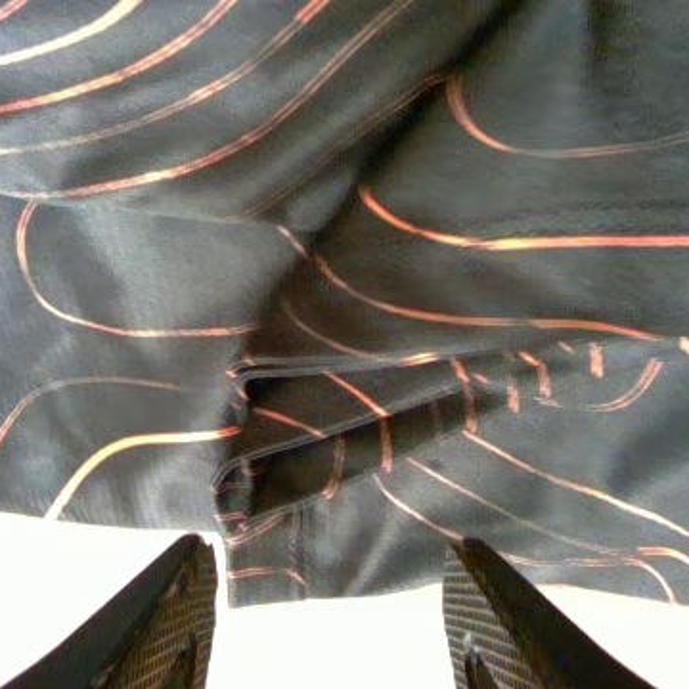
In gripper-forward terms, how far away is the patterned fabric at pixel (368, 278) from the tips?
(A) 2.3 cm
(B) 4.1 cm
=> B
